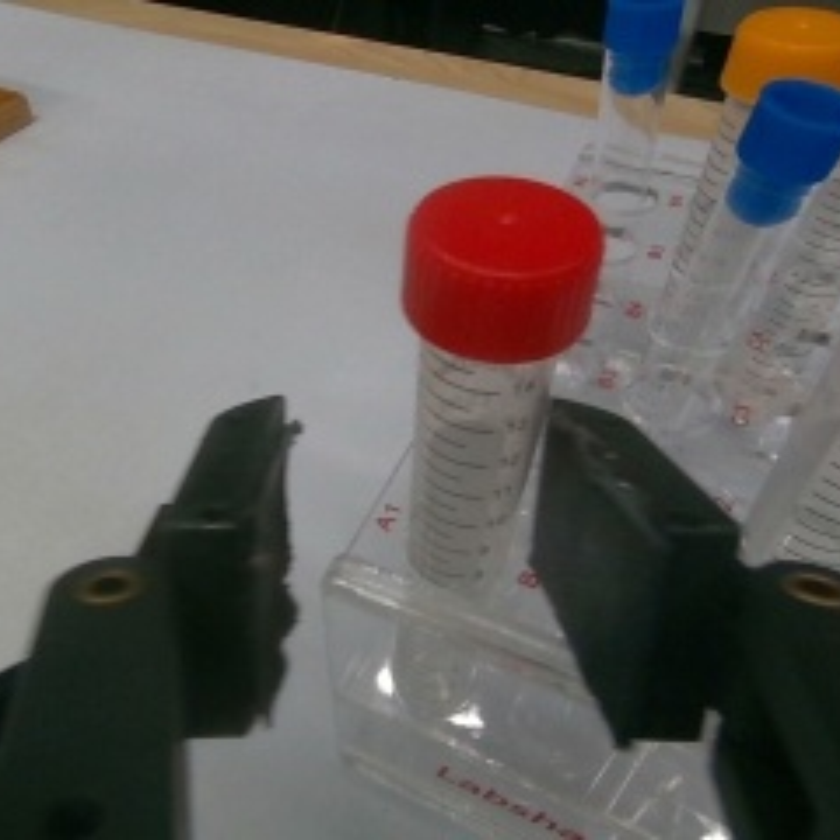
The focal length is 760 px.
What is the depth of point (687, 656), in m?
0.071
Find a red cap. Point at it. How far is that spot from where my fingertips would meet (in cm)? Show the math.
Where the fingertips would meet: at (398, 463), depth ≈ 11.2 cm
Red cap: at (502, 236), depth ≈ 6.8 cm
Forward = object depth − fingertip depth = 6.8 − 11.2 = -4.4 cm
Right of the fingertips ≈ 0.6 cm
Down from the fingertips ≈ -2.3 cm
Straight-line distance = √(forward² + right² + down²) = √((-4.4)² + 0.6² + (-2.3)²) = 5.0 cm
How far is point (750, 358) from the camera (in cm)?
15.0
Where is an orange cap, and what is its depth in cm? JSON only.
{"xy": [796, 43], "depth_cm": 13.2}
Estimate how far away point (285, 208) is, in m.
0.329
